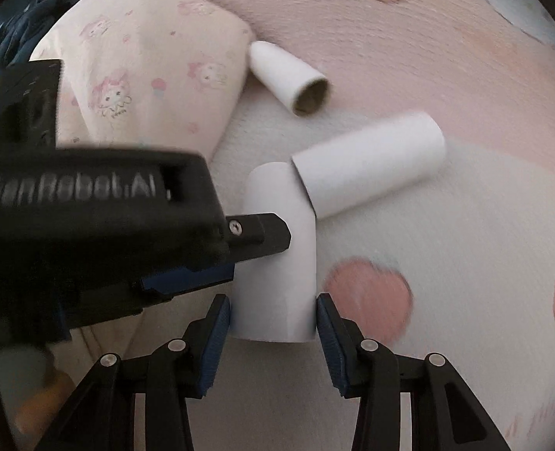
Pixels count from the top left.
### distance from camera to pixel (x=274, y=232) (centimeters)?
Approximately 10.1 cm.

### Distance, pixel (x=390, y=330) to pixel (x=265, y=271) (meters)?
Approximately 0.099 m.

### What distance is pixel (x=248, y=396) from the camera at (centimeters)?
Approximately 14.0 cm.

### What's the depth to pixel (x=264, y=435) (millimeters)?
Approximately 123 mm.

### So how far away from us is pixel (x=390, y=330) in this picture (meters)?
Approximately 0.136 m.

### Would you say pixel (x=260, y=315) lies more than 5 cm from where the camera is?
Yes.

